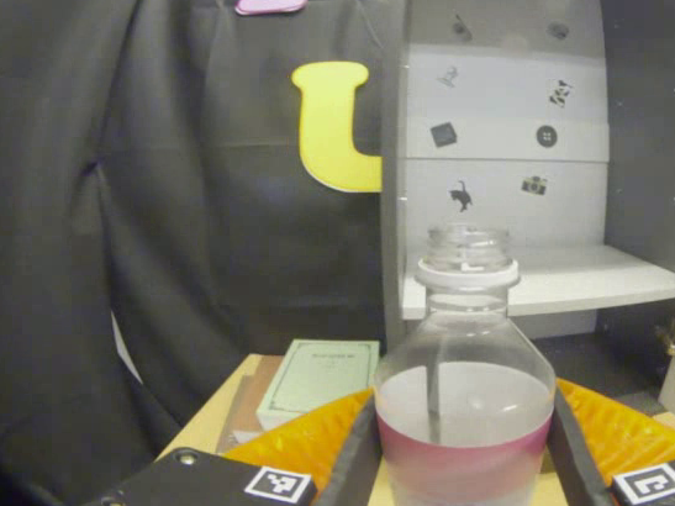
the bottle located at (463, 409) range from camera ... 0.102 meters
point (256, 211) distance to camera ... 0.868 meters
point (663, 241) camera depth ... 0.403 meters
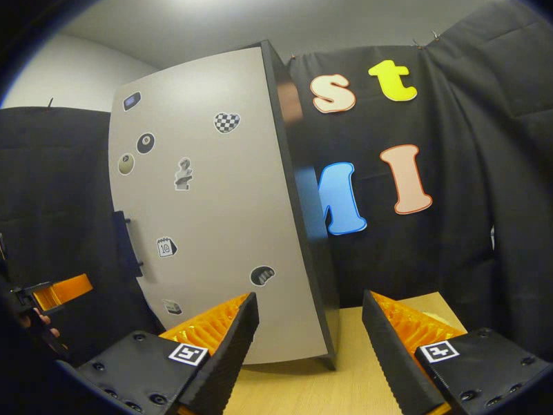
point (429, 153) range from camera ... 0.755 meters
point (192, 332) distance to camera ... 0.093 meters
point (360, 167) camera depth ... 0.837 meters
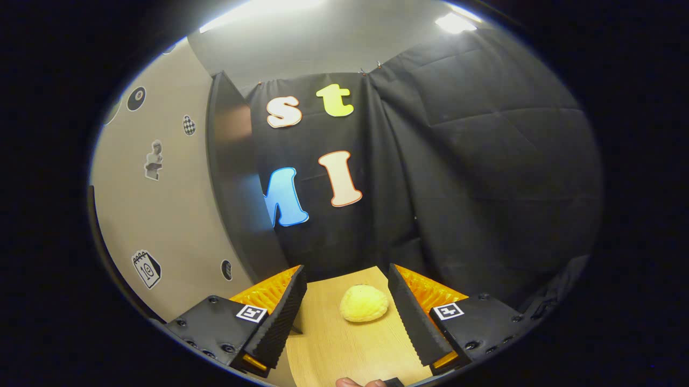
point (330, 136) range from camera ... 0.882 meters
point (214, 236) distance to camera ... 0.248 meters
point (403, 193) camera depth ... 0.865 meters
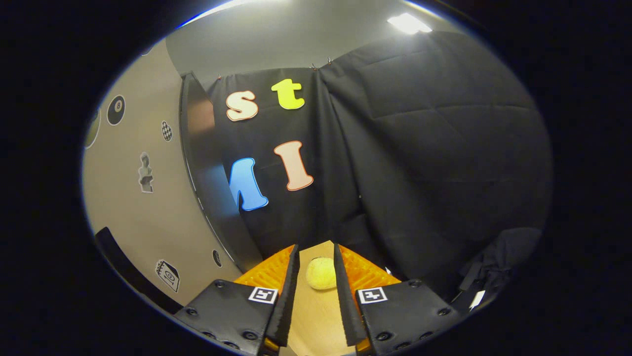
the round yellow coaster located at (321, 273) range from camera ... 0.525 meters
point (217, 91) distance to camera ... 0.669 meters
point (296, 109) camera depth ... 0.918 meters
